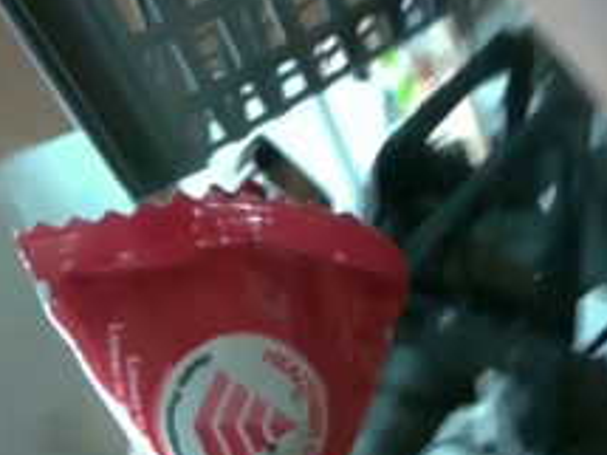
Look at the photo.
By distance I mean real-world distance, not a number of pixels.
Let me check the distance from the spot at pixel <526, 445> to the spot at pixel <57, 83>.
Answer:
257mm
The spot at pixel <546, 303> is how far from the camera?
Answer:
320mm
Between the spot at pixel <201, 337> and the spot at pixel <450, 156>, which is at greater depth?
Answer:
the spot at pixel <450, 156>
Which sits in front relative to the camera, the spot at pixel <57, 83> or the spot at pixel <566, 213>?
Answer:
the spot at pixel <566, 213>
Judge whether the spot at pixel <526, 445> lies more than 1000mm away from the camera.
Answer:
nope
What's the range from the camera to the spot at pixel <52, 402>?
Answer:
3256mm
